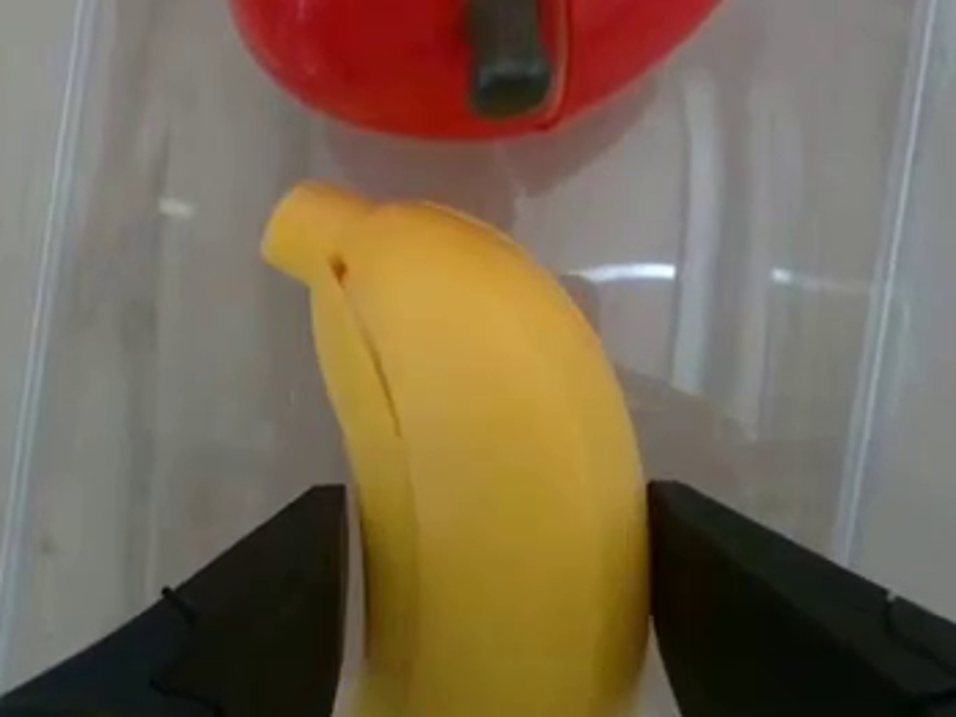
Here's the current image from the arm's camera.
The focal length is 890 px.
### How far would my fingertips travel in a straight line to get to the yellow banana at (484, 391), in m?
0.02m.

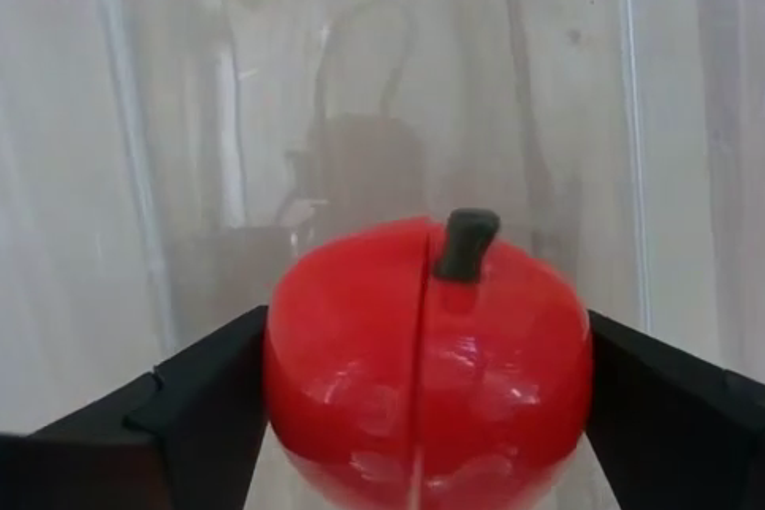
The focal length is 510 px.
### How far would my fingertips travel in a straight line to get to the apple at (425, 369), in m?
0.04m.

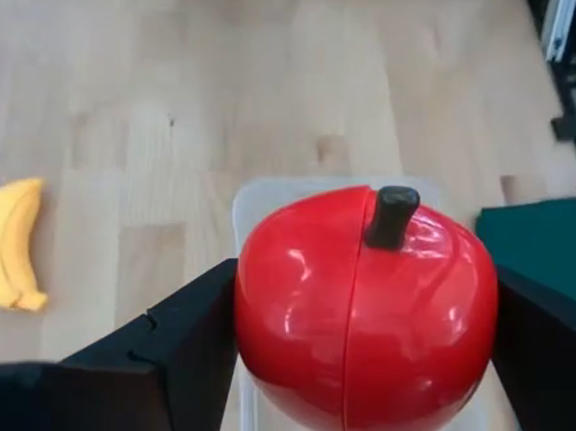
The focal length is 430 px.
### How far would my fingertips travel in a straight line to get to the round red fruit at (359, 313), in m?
0.03m.

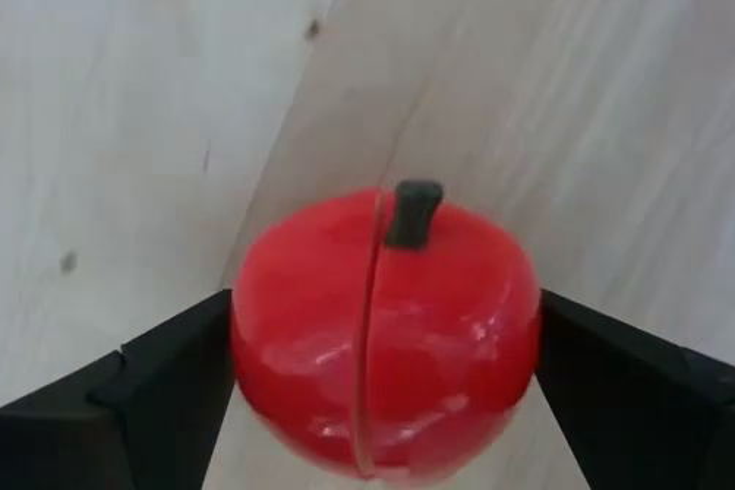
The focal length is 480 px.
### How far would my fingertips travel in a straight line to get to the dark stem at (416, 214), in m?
0.04m.

